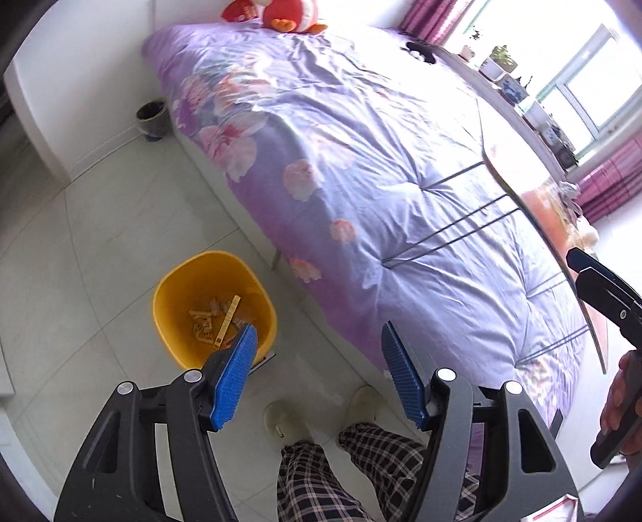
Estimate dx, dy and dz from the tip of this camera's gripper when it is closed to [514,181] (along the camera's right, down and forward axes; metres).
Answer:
(0.206, -0.123, 0.060)

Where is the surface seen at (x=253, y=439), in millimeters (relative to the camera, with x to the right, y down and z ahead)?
(-217, 570, 634)

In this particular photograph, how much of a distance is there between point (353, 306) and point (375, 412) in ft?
1.85

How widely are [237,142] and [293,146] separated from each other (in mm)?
126

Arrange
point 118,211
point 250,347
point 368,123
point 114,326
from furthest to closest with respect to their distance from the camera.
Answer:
point 118,211, point 114,326, point 368,123, point 250,347

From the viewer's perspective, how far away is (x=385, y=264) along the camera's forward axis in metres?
0.44

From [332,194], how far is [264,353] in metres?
0.30

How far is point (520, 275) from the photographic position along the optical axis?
1.854 ft

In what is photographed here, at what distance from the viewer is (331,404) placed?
2.449ft

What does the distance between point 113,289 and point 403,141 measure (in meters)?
1.07

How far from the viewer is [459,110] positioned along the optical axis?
898 mm

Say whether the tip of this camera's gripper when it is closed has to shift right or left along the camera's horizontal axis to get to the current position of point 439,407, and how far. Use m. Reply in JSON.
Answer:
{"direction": "right", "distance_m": 0.039}

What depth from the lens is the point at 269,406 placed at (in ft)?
2.26

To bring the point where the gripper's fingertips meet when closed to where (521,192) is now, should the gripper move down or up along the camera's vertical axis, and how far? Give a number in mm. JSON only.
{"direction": "up", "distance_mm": 109}

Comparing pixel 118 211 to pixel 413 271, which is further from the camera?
pixel 118 211

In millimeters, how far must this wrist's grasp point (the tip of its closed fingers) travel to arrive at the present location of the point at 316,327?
721

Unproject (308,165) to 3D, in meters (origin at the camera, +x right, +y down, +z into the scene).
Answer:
(-0.021, -0.177, 0.414)

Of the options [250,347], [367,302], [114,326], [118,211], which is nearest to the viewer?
[250,347]

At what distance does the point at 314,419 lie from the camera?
714 millimetres

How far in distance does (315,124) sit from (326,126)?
2.8 centimetres

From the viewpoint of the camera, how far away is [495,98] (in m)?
1.18

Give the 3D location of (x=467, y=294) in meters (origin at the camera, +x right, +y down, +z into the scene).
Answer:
(0.303, 0.061, 0.440)

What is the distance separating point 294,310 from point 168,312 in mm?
459

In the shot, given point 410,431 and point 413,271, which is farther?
point 410,431

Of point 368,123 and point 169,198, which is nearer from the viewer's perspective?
point 368,123

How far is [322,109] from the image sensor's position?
19.84 inches

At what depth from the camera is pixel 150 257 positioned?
29.02 inches
